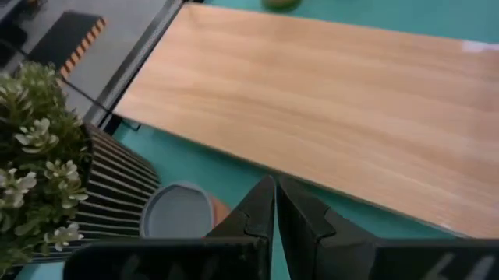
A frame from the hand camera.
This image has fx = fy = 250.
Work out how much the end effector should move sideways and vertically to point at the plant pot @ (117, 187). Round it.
Left 13 centimetres, down 6 centimetres.
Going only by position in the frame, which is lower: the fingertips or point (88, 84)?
The fingertips.
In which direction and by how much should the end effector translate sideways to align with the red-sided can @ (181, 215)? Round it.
Left 7 centimetres.
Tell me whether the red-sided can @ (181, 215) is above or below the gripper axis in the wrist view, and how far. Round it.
Down 8 centimetres.
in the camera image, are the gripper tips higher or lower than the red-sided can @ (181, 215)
Higher.
